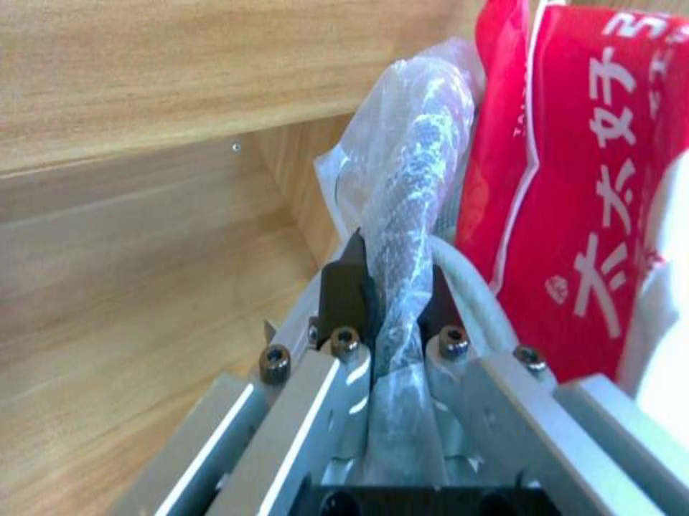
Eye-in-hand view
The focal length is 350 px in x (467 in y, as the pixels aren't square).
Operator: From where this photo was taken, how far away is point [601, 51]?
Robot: Point [601, 51] sits about 14 centimetres away.
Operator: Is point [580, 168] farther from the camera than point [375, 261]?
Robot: Yes
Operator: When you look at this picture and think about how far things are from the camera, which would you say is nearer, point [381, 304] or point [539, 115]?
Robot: Point [381, 304], by the look of it.
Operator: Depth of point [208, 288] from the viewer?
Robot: Its depth is about 40 centimetres.
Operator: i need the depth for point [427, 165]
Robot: About 13 centimetres.
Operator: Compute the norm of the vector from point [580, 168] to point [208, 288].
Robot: Around 36 centimetres.
